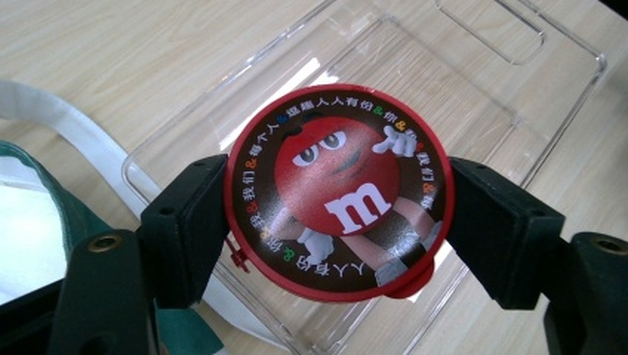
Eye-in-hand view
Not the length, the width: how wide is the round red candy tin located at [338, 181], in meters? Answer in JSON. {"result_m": 0.063}
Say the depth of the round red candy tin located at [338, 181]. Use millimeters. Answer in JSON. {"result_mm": 88}
